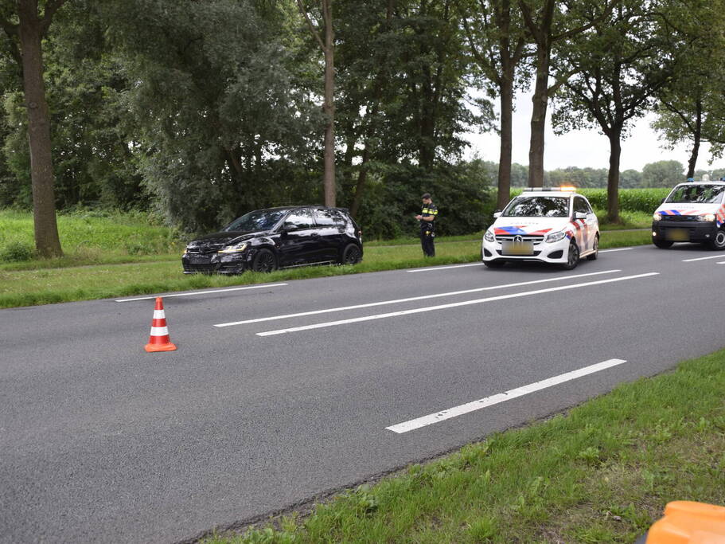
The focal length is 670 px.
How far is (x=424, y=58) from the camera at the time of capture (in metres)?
28.3

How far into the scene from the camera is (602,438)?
4.13 meters

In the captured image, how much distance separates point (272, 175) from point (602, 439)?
2263 cm

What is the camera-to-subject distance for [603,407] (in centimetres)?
477

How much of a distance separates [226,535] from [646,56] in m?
31.7

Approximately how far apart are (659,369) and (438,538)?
13.1ft

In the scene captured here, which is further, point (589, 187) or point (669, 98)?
point (589, 187)

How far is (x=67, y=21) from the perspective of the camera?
20477 millimetres

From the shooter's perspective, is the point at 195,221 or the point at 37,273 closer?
the point at 37,273

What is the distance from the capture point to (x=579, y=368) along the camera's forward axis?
6.23m

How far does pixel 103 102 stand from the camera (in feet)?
125

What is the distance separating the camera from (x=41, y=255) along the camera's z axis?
60.3ft

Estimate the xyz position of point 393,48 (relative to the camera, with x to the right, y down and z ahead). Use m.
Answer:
(1.26, -9.07, 27.32)

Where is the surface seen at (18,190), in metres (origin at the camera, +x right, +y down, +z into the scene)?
(-24.63, -5.82, 48.33)

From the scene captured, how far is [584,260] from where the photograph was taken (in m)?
16.9

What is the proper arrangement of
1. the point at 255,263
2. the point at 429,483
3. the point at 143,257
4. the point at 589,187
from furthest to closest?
the point at 589,187 > the point at 143,257 > the point at 255,263 > the point at 429,483

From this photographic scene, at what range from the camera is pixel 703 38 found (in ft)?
84.5

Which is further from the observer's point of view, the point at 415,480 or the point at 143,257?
the point at 143,257

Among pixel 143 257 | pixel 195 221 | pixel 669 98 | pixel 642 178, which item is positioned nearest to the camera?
pixel 143 257

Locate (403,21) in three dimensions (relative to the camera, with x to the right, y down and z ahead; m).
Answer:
(1.74, -10.55, 28.23)

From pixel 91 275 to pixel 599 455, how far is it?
511 inches

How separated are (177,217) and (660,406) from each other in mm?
22677

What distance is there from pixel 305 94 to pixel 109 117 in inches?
593
